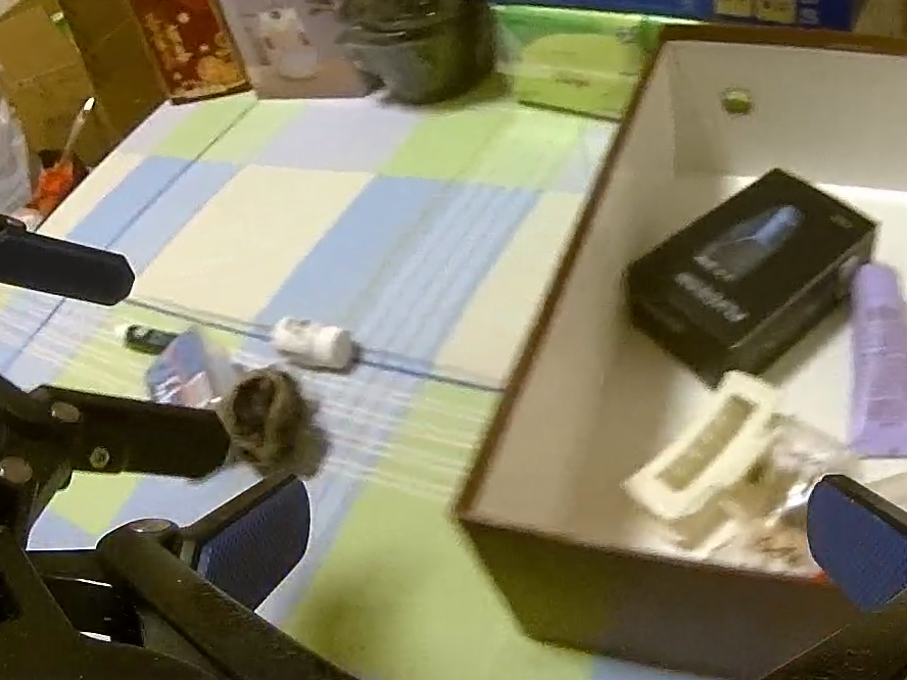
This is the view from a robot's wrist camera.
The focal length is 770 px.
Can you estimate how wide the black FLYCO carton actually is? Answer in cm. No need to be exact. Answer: About 9cm, judging by the image.
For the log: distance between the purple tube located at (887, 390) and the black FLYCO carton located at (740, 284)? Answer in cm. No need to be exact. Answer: Around 10cm.
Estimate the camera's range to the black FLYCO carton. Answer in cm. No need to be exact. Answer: Somewhere near 39cm.
